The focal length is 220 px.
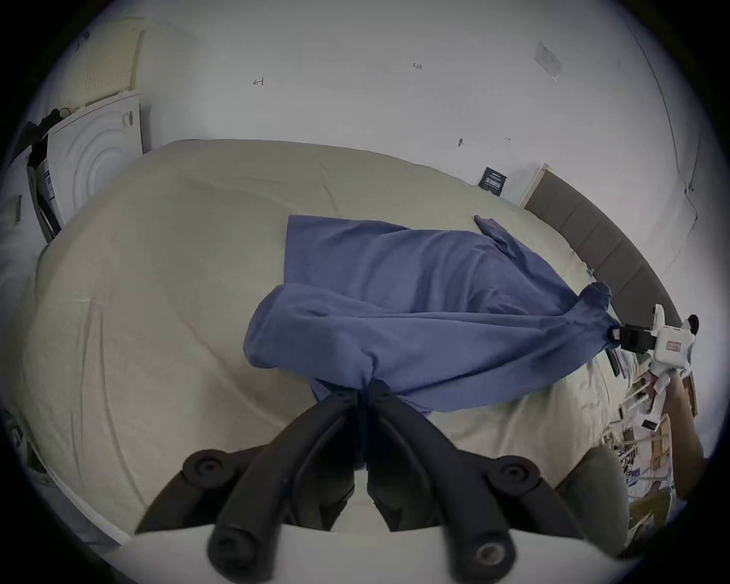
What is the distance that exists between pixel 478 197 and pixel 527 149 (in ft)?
2.097

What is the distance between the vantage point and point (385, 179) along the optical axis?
568mm

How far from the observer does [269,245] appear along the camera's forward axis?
265mm

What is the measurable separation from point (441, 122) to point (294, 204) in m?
0.916

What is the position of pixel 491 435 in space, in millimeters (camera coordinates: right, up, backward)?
(136, -154, -173)

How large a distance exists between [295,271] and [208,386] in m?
0.150

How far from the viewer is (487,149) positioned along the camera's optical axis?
0.868 m

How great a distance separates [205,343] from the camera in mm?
166

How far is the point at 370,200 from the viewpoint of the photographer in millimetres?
425

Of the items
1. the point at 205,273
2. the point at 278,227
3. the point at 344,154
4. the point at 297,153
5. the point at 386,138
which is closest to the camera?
the point at 205,273

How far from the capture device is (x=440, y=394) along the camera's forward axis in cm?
15.4

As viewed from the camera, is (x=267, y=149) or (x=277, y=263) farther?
(x=267, y=149)

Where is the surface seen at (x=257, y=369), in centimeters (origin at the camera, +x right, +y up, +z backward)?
(-9.6, -6.8, -16.8)

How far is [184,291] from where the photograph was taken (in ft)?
0.621

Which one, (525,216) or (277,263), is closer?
(277,263)

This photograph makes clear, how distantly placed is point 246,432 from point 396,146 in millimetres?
1100

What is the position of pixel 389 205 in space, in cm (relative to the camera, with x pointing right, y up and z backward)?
(5.2, 18.5, -43.3)

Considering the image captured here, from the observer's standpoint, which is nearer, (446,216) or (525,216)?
(446,216)

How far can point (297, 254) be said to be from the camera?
0.249 meters

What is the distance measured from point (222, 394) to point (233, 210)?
0.936 ft

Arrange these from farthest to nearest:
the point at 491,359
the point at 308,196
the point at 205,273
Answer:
the point at 308,196, the point at 205,273, the point at 491,359

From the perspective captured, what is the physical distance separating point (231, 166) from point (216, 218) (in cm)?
27.4

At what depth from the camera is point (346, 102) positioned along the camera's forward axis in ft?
2.231
